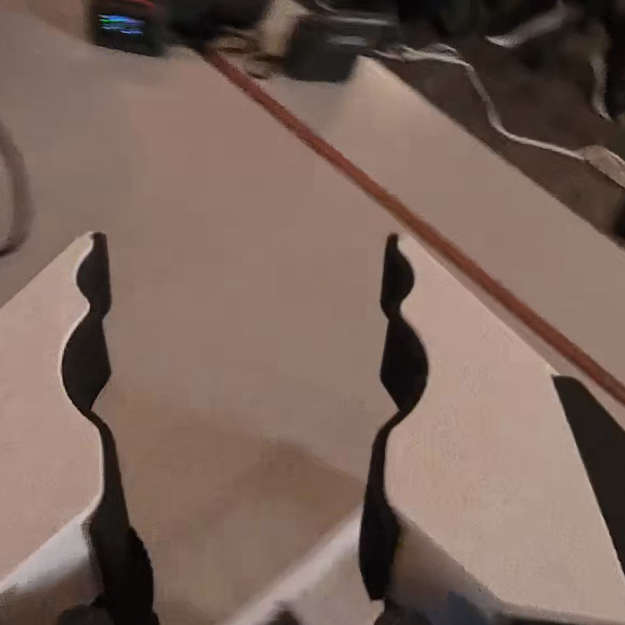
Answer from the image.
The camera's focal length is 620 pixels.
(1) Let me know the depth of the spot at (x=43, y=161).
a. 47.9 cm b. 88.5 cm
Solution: a
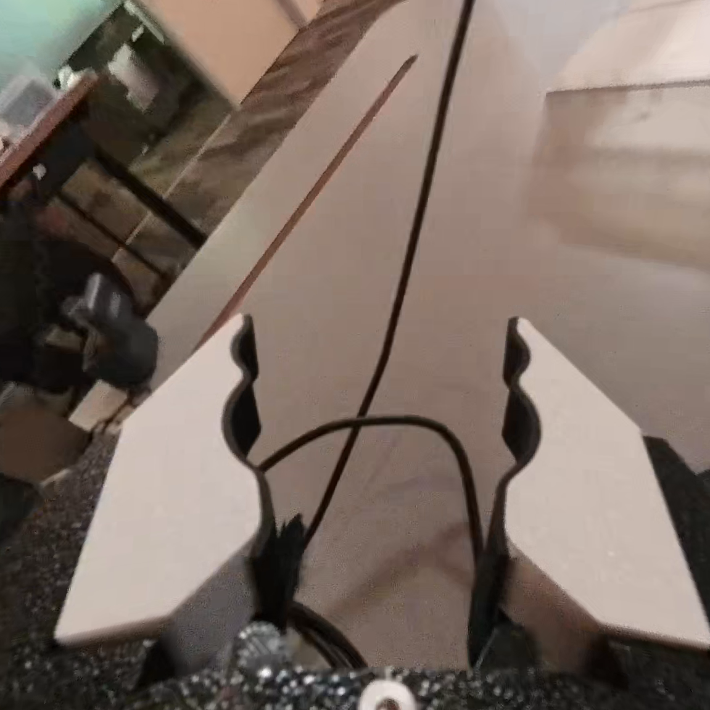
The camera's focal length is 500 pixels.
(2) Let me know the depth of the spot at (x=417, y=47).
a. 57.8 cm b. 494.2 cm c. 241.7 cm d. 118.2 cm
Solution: a
